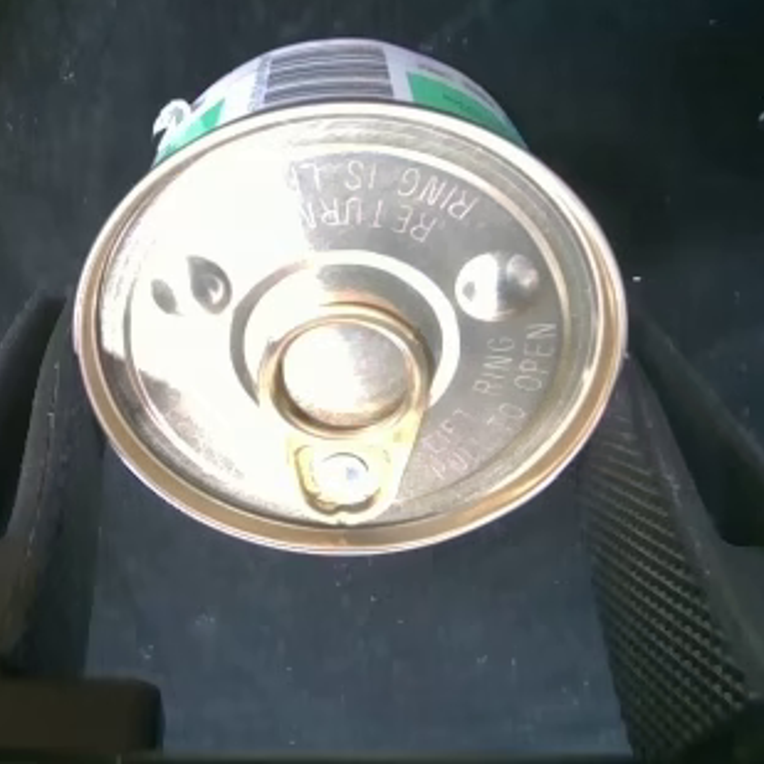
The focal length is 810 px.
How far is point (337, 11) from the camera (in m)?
0.101
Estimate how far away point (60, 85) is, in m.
0.109
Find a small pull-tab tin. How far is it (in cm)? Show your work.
Pixel: (342, 389)
Endpoints: (257, 383), (416, 436)
Size in the image = √((416 - 257)² + (436 - 383)²) = 168 px
Physical size ≈ 2.2 cm
Distance from the camera = focal length × physical size / size in the image = 810 × 2.2 / 168 = 10.6 cm
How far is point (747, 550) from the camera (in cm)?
8.3
